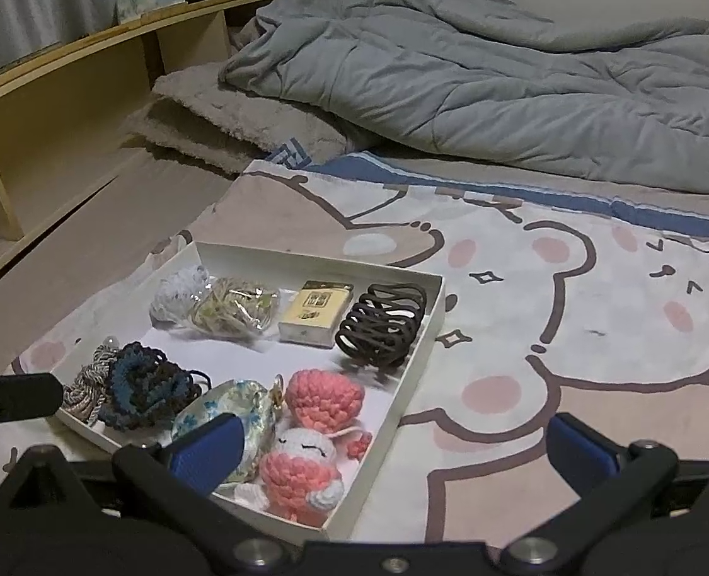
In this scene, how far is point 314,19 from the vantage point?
761 mm

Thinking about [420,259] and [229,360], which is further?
[420,259]

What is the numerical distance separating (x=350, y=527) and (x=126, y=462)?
247 millimetres

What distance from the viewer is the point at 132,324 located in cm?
47.9

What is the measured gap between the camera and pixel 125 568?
0.048 metres

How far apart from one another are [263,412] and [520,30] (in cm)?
95.2

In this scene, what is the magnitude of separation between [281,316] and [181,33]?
1.021 meters

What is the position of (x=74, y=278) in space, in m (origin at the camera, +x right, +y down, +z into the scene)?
(-0.423, -0.016, 0.618)

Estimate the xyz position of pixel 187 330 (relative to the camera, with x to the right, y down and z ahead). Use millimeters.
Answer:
(-183, 45, 490)

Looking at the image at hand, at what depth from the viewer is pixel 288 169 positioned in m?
0.760

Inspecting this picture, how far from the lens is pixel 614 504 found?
0.061 meters

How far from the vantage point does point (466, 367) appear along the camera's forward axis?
397 mm

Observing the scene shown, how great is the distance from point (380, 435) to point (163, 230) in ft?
1.766

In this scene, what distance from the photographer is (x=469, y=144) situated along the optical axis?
29.33 inches

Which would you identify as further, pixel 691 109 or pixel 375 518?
pixel 691 109

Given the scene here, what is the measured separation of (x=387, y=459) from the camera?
1.090ft

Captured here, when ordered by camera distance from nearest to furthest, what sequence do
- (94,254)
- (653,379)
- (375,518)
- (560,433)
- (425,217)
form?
(560,433) → (375,518) → (653,379) → (425,217) → (94,254)

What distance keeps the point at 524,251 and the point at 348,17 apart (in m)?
0.708

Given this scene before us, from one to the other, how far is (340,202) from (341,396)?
15.12 inches

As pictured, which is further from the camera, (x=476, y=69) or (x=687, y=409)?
(x=476, y=69)

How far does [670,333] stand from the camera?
392 mm

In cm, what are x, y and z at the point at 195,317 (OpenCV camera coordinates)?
(-16.5, 3.0, 46.8)

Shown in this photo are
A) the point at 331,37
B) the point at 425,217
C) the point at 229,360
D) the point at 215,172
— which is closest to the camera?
the point at 229,360
